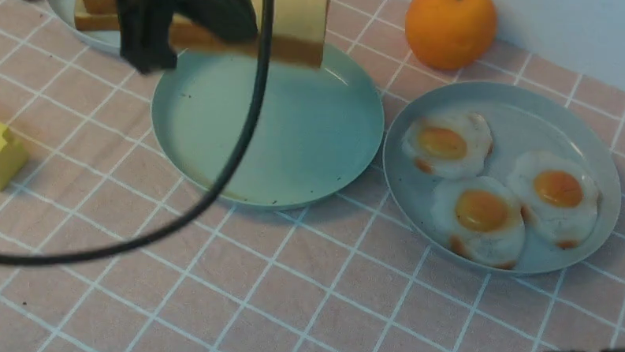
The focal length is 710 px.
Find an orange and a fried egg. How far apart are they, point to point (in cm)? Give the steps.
Orange: at (451, 24), depth: about 60.9 cm
Fried egg: at (475, 207), depth: about 55.4 cm
Difference across the image: about 15.8 cm
Depth difference = 60.9 - 55.4 = 5.5 cm
Total distance = sqrt(difference across the image^2 + depth difference^2) = sqrt(15.8^2 + 5.5^2) = 16.7 cm
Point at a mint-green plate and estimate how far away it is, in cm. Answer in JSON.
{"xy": [314, 146], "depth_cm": 58.4}
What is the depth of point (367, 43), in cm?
66.0
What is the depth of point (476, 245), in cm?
53.7
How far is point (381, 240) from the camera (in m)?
0.542
